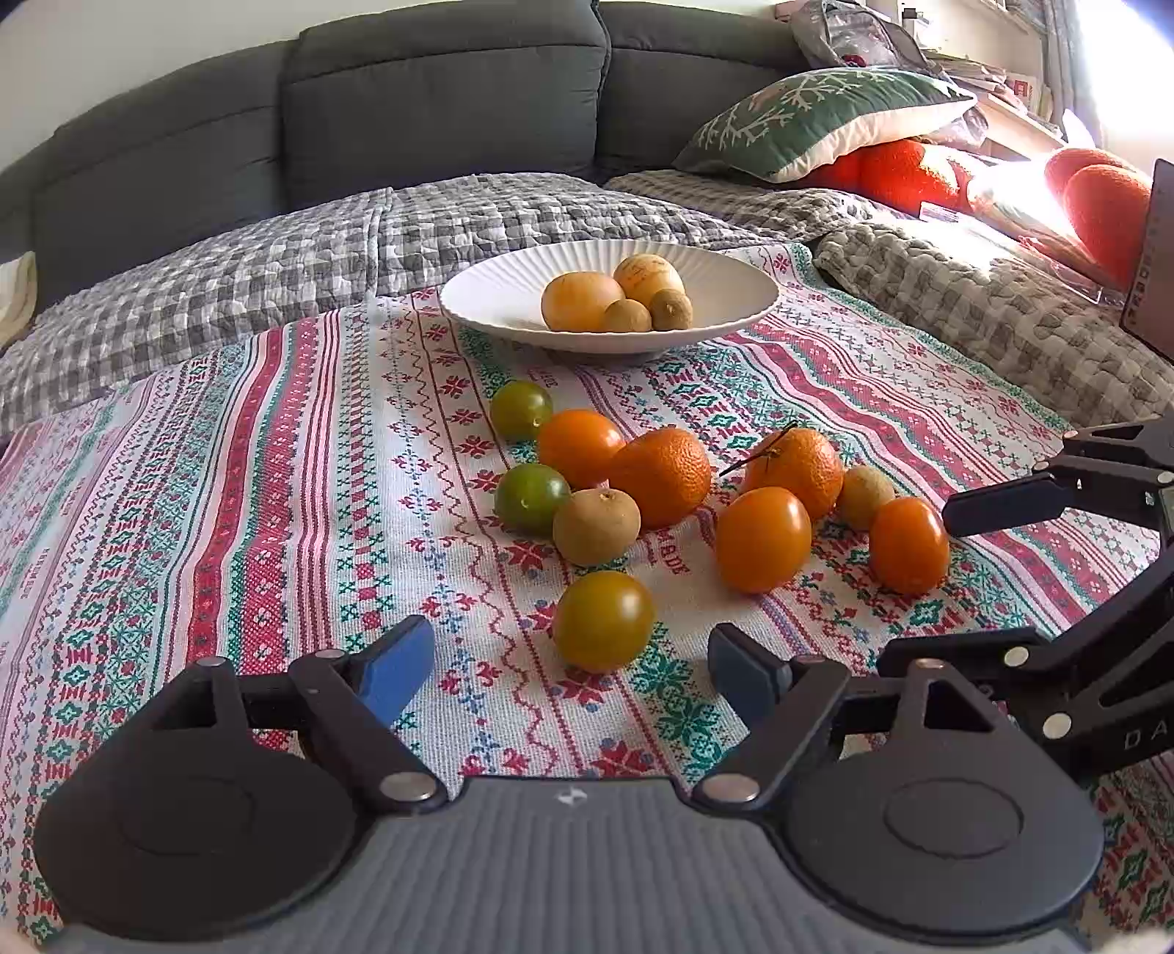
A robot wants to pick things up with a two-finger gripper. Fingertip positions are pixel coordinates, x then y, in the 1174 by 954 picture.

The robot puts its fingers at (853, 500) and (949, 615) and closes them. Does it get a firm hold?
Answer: No

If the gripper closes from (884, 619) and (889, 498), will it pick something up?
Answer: No

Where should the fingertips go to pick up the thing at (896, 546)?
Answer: [[847, 528], [963, 575]]

